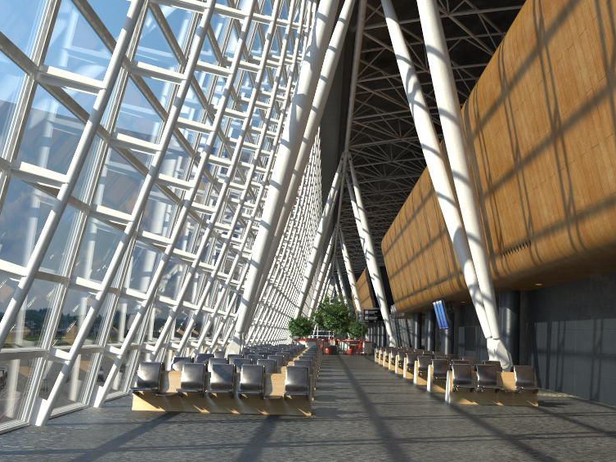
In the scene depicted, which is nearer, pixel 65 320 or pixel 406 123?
pixel 65 320

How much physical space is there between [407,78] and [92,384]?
15407 mm

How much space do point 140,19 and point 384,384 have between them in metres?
13.6

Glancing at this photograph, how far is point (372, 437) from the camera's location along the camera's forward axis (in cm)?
1004

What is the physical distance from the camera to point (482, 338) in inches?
1189

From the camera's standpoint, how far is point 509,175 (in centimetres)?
1747

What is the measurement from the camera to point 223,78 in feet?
57.8

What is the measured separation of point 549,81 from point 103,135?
8197mm

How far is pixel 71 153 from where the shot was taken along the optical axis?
32.2ft

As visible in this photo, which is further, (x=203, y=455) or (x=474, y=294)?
(x=474, y=294)

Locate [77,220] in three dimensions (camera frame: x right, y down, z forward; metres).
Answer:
(-3.40, -0.16, 10.57)

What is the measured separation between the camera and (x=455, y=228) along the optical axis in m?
22.4

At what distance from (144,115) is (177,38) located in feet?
5.73

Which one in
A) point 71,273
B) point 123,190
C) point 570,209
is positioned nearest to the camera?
point 71,273

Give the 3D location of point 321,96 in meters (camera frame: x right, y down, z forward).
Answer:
(0.43, -4.33, 24.05)

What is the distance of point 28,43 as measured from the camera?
316 inches

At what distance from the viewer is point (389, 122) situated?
54763mm

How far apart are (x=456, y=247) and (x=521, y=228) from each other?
499cm

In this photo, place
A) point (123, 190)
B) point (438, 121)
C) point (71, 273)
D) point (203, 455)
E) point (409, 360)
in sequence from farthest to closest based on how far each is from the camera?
point (438, 121) > point (409, 360) > point (123, 190) > point (71, 273) > point (203, 455)

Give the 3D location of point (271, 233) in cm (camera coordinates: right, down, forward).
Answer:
(-104, 8, 2030)

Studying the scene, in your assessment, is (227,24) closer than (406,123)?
Yes

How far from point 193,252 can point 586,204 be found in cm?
972

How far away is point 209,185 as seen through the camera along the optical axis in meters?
19.0
